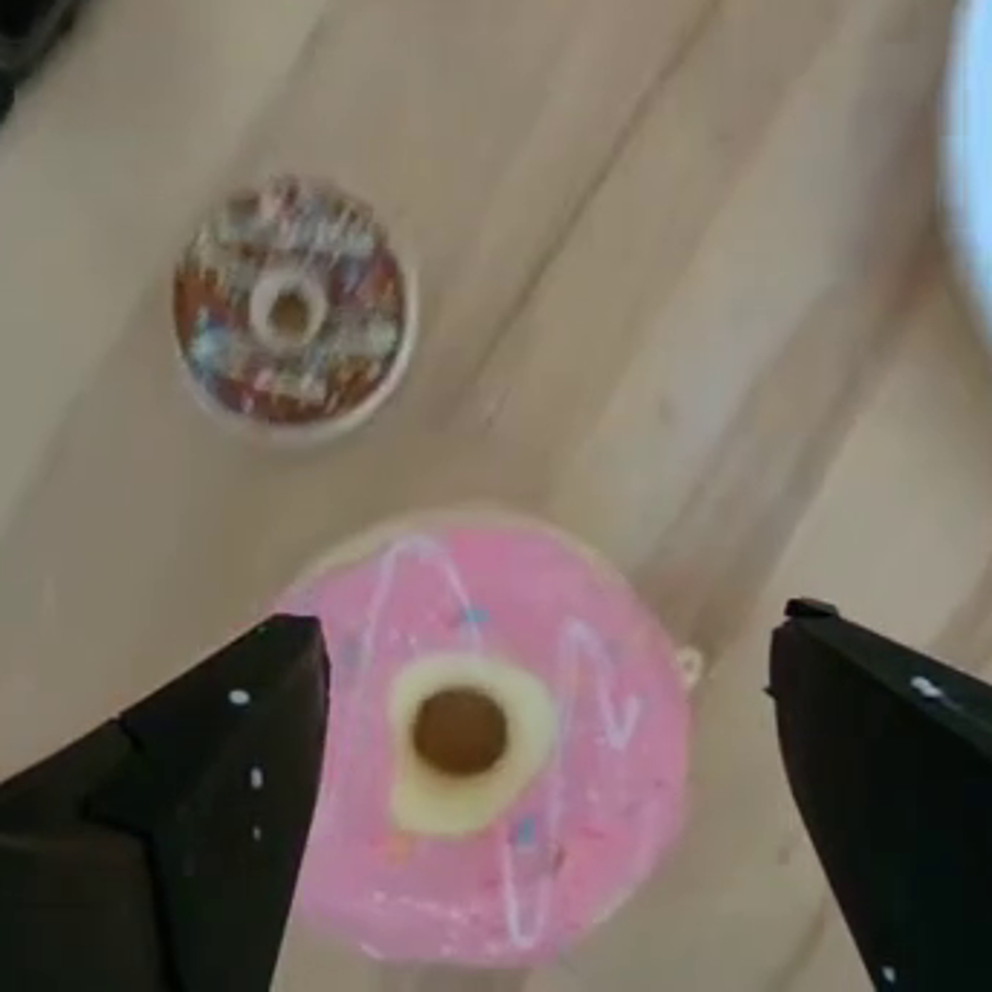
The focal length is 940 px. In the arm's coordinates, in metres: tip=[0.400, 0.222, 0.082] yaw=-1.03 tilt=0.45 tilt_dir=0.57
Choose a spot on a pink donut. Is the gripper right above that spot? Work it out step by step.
Pink donut: pixel (469, 733)
Where the gripper would land: (523, 612)
Error right in the picture ≈ -0.009 m
Error up in the picture ≈ -0.023 m
Picture right, in the arm's axes = (cos(yaw), sin(yaw)) = (cos(-1.03), sin(-1.03)) = (0.515, -0.857)
Picture up, in the arm's axes = (-sin(yaw), cos(yaw)) = (0.857, 0.515)
Move = error right × picture right + error up × picture up = -0.009 × (0.515, -0.857) + (-0.023) × (0.857, 0.515) = (-0.024, -0.004) m
New position = tip + move = (0.400, 0.222) + (-0.024, -0.004) = (0.376, 0.218) m
Length of the move = √((-0.024)² + (-0.004)²) = 0.024 m
Lined up (within 0.02 m)? 0.024 ≥ 0.02, so no
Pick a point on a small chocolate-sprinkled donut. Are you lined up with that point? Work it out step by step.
Small chocolate-sprinkled donut: pixel (287, 305)
Where the gripper would land: (523, 612)
Error right in the picture ≈ -0.043 m
Error up in the picture ≈ 0.055 m
Picture right, in the arm's axes = (cos(yaw), sin(yaw)) = (cos(-1.03), sin(-1.03)) = (0.515, -0.857)
Picture up, in the arm's axes = (-sin(yaw), cos(yaw)) = (0.857, 0.515)
Move = error right × picture right + error up × picture up = -0.043 × (0.515, -0.857) + 0.055 × (0.857, 0.515) = (0.025, 0.065) m
New position = tip + move = (0.400, 0.222) + (0.025, 0.065) = (0.425, 0.287) m
Length of the move = √(0.025² + 0.065²) = 0.070 m
Lined up (within 0.02 m)? 0.070 ≥ 0.02, so no
